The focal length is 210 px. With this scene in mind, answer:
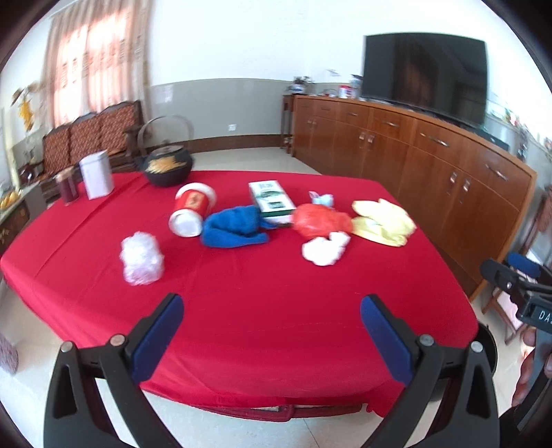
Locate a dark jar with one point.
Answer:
(69, 187)

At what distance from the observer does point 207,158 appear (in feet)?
7.444

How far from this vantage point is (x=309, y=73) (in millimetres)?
2172

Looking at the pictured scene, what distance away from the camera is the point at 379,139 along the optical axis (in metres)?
1.184

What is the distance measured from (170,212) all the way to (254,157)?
2.109 metres

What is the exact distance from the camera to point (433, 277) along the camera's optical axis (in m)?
0.265

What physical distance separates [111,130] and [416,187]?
294.7cm

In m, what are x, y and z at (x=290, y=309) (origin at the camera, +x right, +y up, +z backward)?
(0.024, -0.086, -0.233)

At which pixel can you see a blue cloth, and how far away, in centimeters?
(234, 226), 31.6 centimeters

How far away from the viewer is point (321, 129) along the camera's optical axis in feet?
5.777

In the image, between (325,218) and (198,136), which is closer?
(325,218)

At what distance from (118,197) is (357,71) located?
229.2cm

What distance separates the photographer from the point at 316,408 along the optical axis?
385 millimetres

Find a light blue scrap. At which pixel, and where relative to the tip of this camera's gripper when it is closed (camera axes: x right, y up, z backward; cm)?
(322, 199), offset (9.7, 10.0, -23.9)

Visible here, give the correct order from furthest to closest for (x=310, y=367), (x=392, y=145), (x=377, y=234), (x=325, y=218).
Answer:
1. (x=392, y=145)
2. (x=377, y=234)
3. (x=325, y=218)
4. (x=310, y=367)

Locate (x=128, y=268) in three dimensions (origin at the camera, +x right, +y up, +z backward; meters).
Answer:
(-0.173, -0.041, -0.216)

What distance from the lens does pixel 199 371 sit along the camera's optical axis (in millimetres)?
191

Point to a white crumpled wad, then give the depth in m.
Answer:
[324, 249], 0.287 m

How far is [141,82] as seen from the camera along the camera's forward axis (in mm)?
1633

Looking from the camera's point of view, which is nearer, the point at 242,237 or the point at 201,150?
the point at 242,237

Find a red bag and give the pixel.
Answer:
[320, 220]

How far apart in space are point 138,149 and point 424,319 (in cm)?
254.5

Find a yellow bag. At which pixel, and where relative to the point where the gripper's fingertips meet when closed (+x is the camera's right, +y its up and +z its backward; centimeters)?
(383,222), offset (20.6, 5.8, -21.1)
